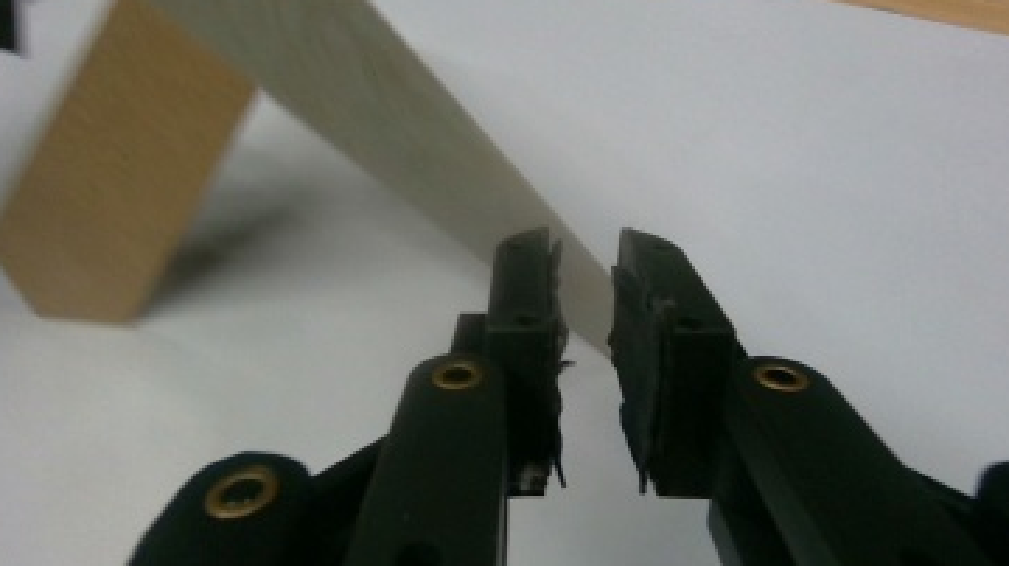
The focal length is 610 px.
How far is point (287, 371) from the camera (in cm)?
22.6
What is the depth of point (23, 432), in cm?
22.4
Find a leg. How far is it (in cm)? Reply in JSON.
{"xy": [113, 183], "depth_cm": 21.7}
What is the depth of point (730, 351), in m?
0.076
